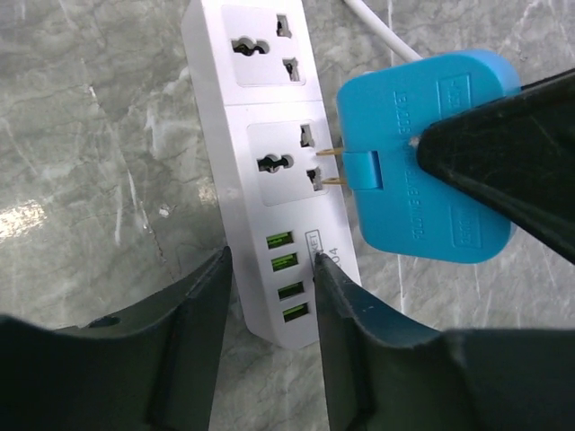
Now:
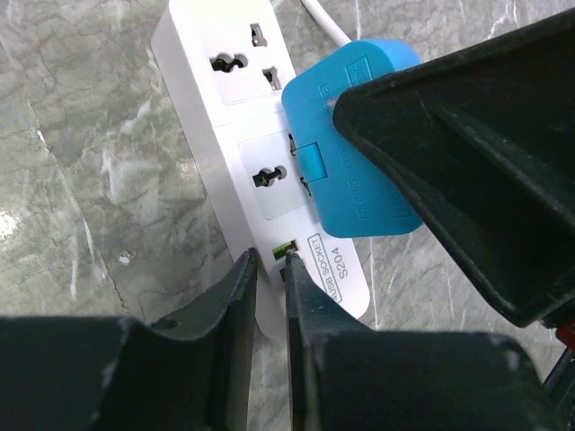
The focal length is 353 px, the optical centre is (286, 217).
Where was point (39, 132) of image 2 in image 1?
[91, 88]
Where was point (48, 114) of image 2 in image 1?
[100, 72]
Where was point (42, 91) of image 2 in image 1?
[95, 50]
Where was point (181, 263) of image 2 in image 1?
[215, 220]
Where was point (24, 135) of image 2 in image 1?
[78, 90]
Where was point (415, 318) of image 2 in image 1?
[440, 294]
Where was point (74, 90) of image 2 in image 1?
[122, 51]
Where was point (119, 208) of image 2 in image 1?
[160, 164]
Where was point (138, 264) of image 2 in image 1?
[176, 217]
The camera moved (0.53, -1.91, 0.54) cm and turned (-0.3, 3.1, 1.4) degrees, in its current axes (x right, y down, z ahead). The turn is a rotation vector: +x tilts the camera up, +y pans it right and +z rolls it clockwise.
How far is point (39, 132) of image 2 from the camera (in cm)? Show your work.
Same point in image 1: (91, 88)
Lens distortion: small
Without the rotation = (91, 88) rotated by (0.3, -3.1, -1.4) degrees = (62, 87)
Disparity in y = 87 − 132 = -45 px
Pixels from centre = 87 − 217 = -130 px
Depth = (focal length × move down − pixels from centre × move ahead) ÷ disparity = (353 × (-1.91) − (-130) × 0.54) ÷ (-45) = (-674.23 − (-70.2)) ÷ (-45) = -604.03 ÷ (-45) = 13.4 cm
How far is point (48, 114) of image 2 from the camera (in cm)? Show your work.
Same point in image 1: (100, 72)
Lens distortion: small
Without the rotation = (100, 72) rotated by (0.3, -3.1, -1.4) degrees = (71, 70)
Disparity in y = 70 − 114 = -44 px
Pixels from centre = 70 − 217 = -147 px
Depth = (focal length × move down − pixels from centre × move ahead) ÷ disparity = (353 × (-1.91) − (-147) × 0.54) ÷ (-44) = (-674.23 − (-79.38)) ÷ (-44) = -594.85 ÷ (-44) = 13.5 cm
